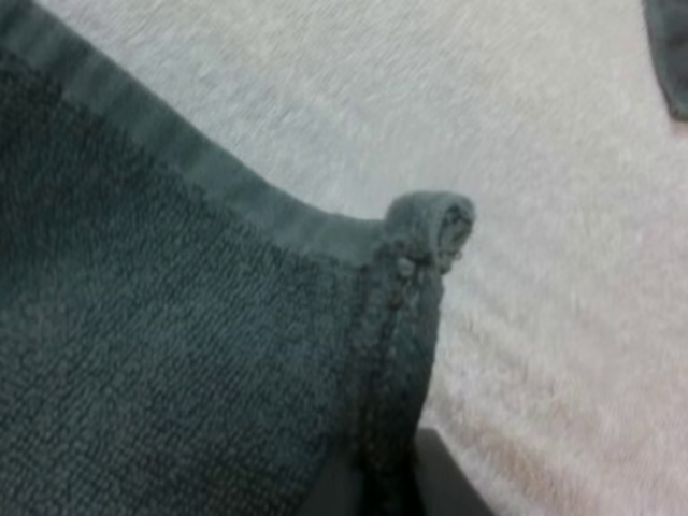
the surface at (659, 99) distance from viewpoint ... 406mm
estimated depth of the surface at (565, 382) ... 344mm
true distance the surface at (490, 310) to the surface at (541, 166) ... 94mm
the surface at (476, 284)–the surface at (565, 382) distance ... 68mm
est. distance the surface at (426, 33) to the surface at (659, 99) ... 149mm
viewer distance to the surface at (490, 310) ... 350mm
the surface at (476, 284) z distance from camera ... 354mm
